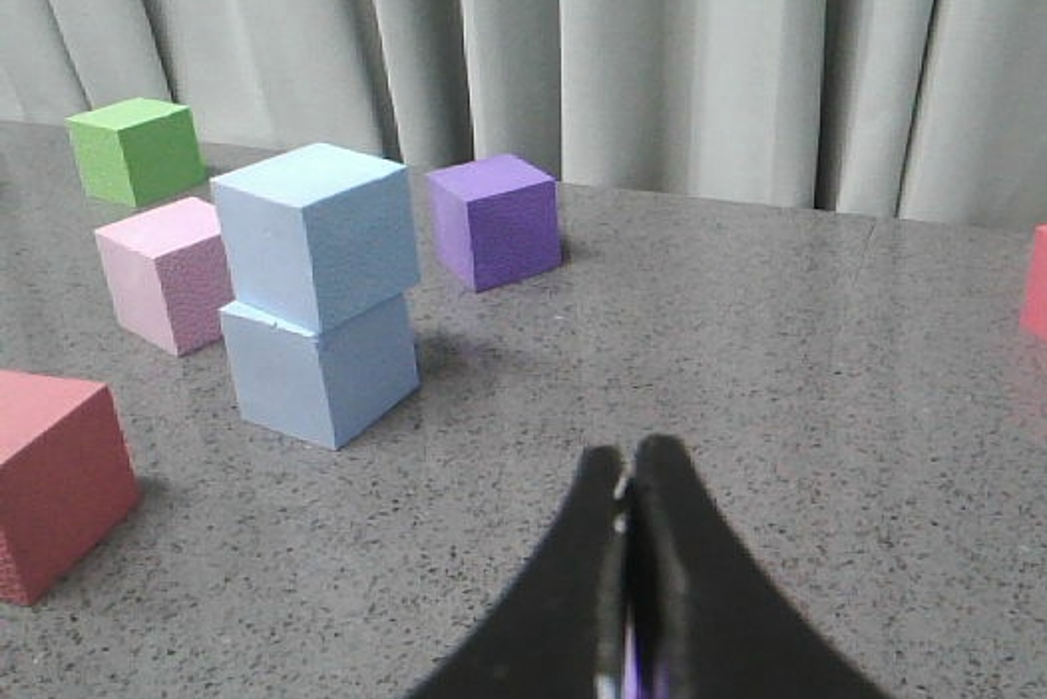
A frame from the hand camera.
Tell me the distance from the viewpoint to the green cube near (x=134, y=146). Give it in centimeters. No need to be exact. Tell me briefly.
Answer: Seen from the camera, the green cube near (x=134, y=146) lies at a depth of 71 centimeters.
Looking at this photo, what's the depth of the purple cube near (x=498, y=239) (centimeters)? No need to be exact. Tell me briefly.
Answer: The camera sees the purple cube near (x=498, y=239) at a depth of 58 centimeters.
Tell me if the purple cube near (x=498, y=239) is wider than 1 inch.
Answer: yes
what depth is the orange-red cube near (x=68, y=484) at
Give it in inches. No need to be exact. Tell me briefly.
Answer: Measured from the camera, the orange-red cube near (x=68, y=484) is 15 inches away.
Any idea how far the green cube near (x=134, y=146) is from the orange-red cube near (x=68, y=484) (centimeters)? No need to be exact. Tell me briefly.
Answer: Straight-line distance, the green cube near (x=134, y=146) to the orange-red cube near (x=68, y=484): 39 centimeters.
